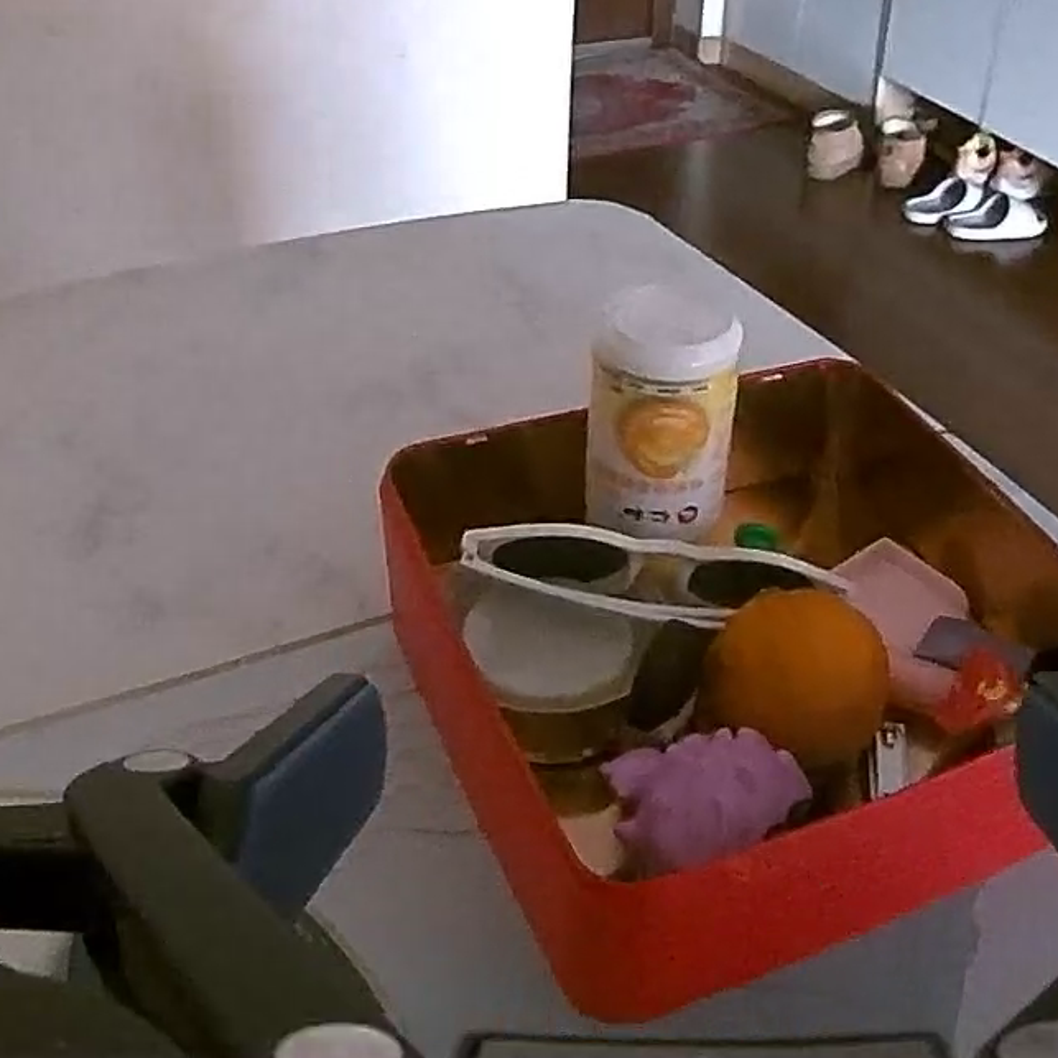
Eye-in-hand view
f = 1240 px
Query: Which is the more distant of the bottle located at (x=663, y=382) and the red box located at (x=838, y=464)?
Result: red box
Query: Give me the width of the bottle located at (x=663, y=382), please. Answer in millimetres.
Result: 43
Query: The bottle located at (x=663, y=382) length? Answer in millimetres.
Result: 78
